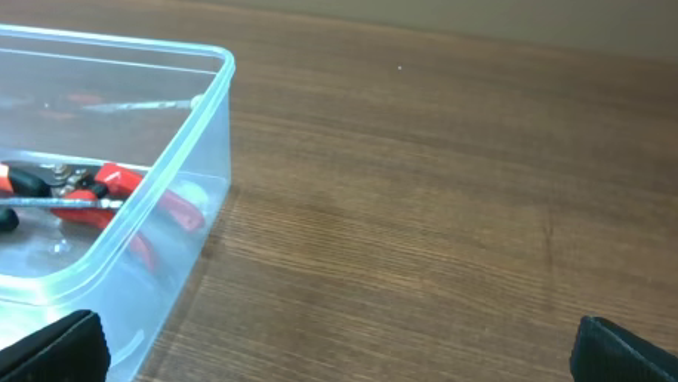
From the viewpoint of this photo, the spot at pixel (105, 276) is 7 inches away.
The distance from the camera to the spot at pixel (398, 74) is 19 inches.
The distance between the lens and the spot at pixel (339, 298) is 11 inches.
